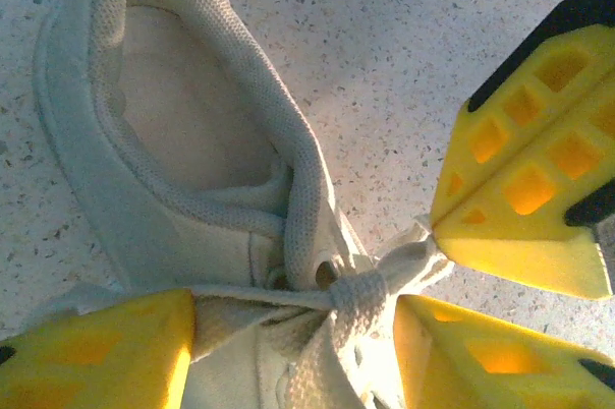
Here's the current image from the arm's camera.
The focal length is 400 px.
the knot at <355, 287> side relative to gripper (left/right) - Right.
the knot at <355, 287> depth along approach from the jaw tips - 8 mm.
